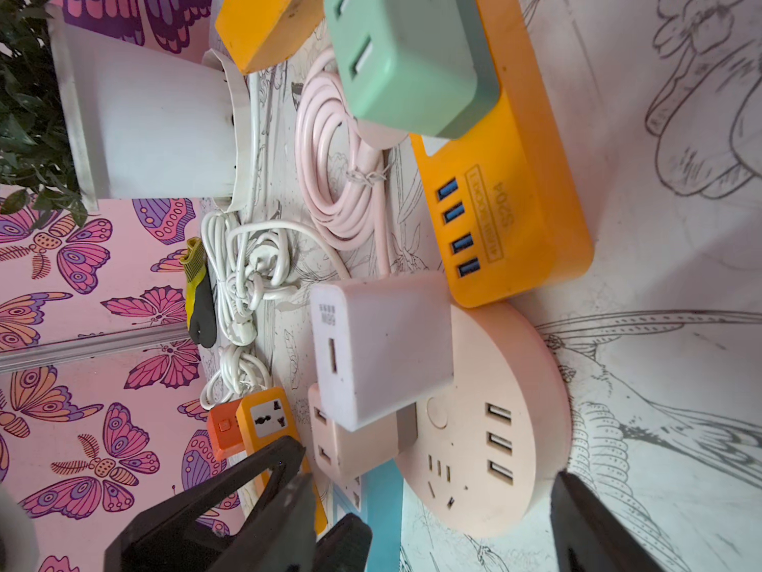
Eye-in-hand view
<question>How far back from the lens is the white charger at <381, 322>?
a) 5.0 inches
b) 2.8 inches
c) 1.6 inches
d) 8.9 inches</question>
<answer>a</answer>
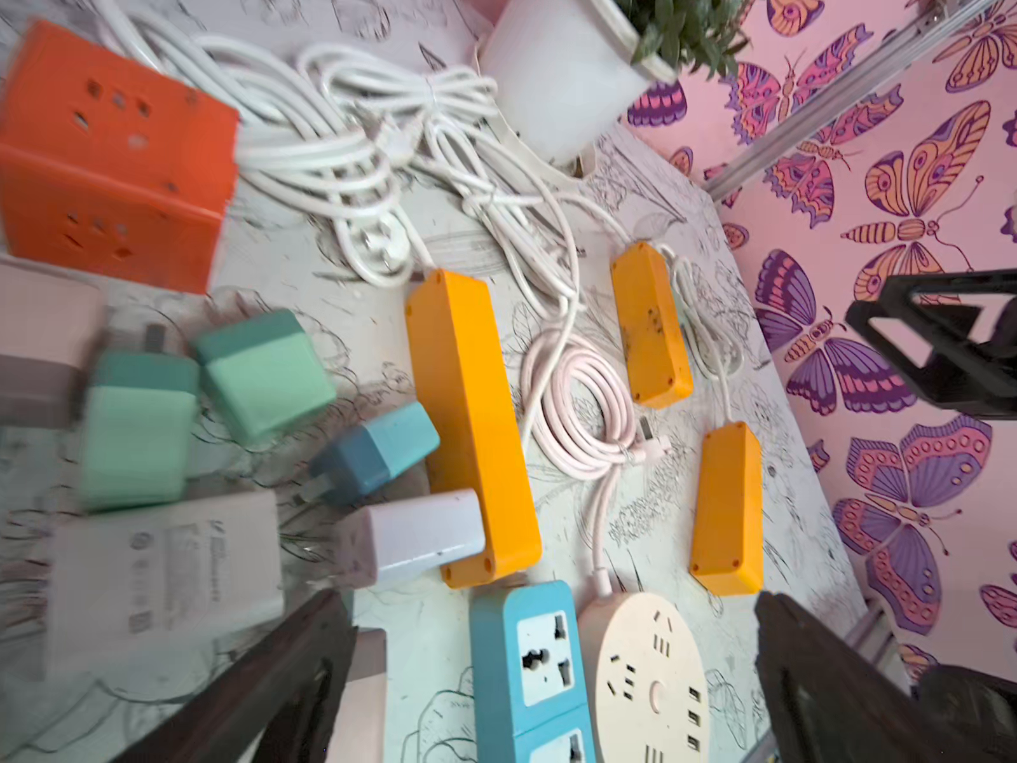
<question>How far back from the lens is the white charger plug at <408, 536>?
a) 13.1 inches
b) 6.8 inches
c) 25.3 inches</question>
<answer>b</answer>
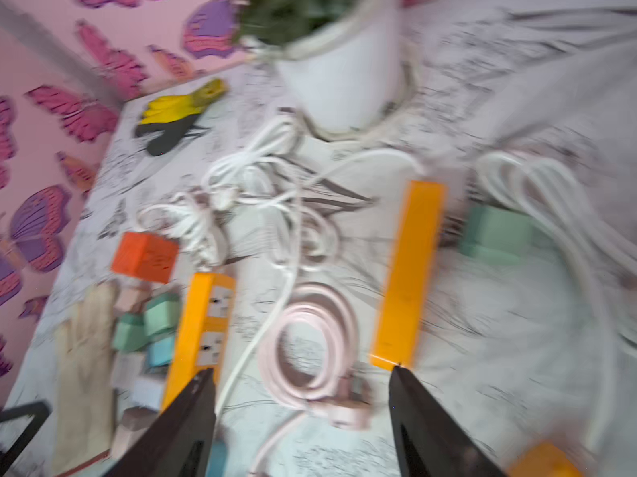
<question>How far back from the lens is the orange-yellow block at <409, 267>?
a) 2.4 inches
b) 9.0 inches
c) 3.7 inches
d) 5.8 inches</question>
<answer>b</answer>
